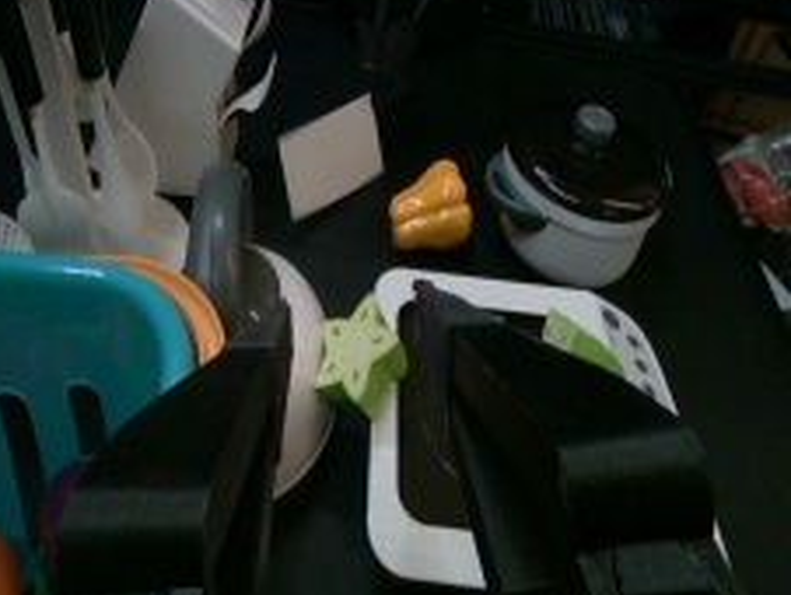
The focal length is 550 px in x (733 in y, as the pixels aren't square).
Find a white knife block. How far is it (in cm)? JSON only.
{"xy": [176, 78], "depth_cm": 44.7}
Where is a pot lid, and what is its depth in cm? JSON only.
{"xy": [589, 162], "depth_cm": 44.4}
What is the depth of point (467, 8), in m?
0.790
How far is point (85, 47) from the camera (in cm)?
34.3
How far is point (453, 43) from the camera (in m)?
0.740
